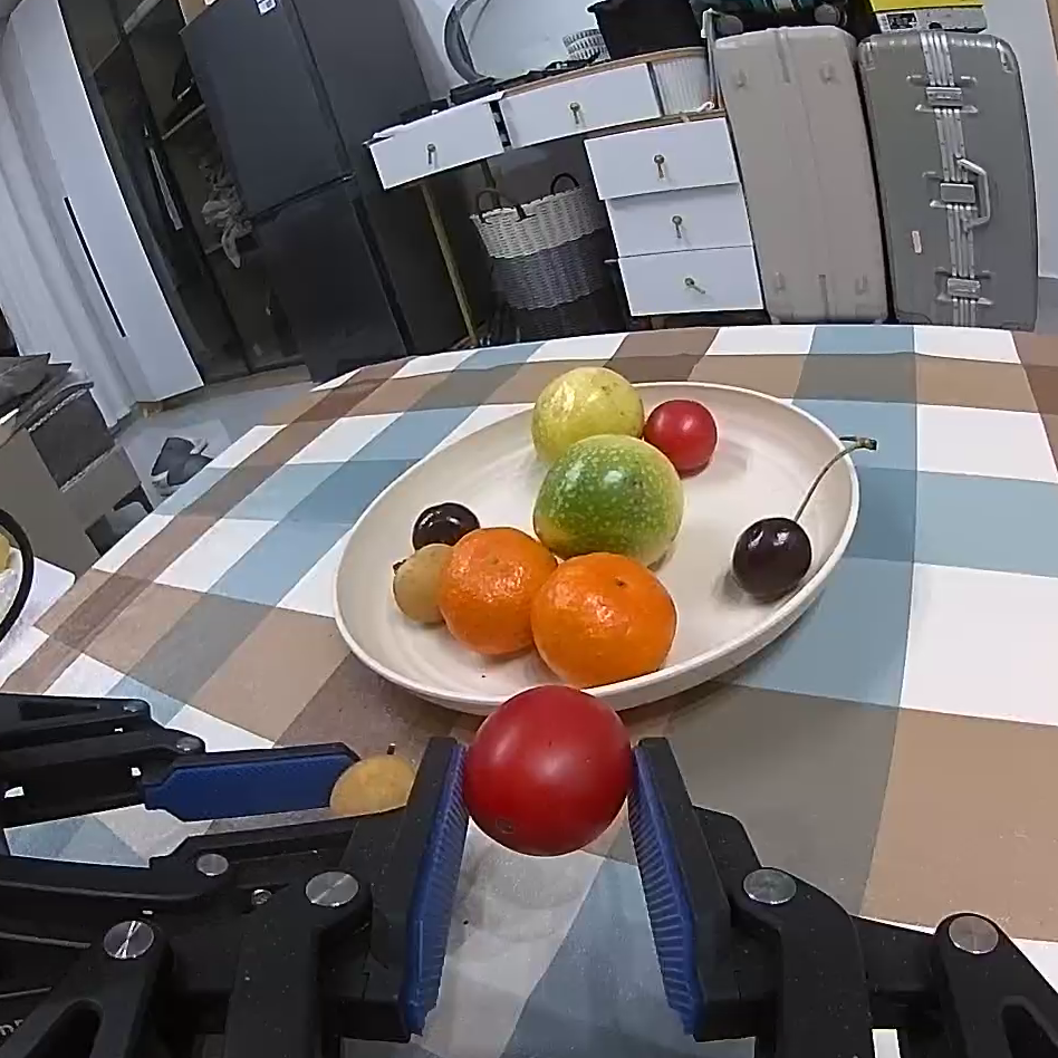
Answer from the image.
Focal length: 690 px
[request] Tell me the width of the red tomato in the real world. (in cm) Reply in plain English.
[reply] Edge to edge, the red tomato spans 3.0 cm.
